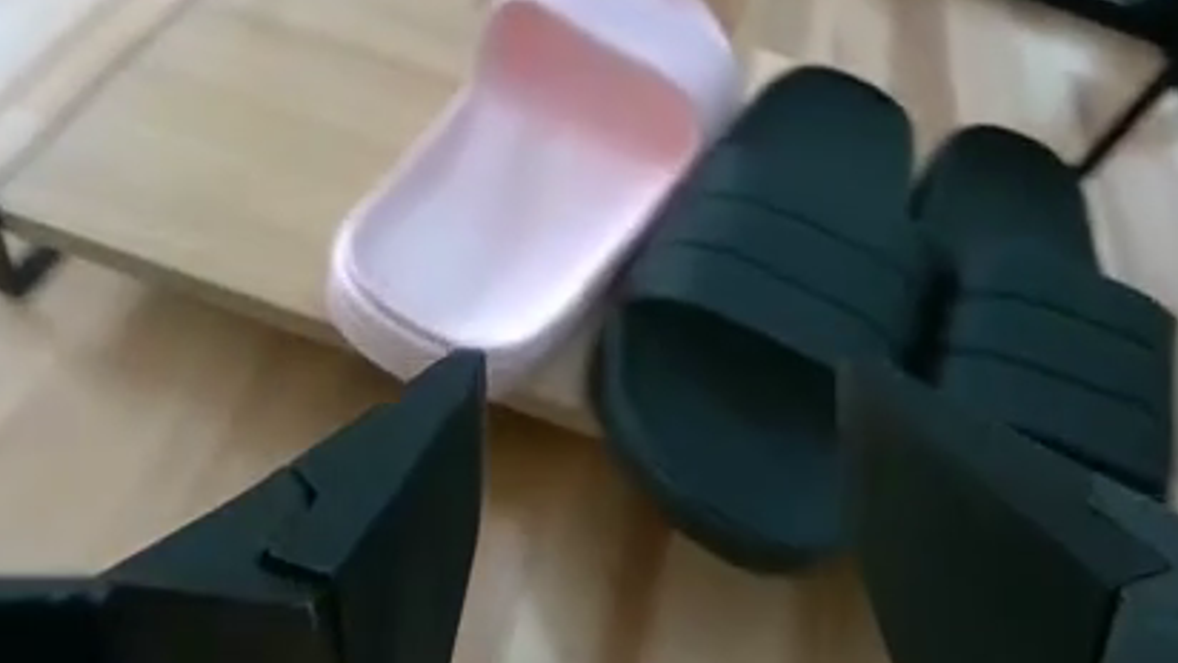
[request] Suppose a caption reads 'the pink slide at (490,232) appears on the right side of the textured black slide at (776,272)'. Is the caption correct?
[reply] no
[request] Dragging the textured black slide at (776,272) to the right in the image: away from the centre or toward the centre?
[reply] away from the centre
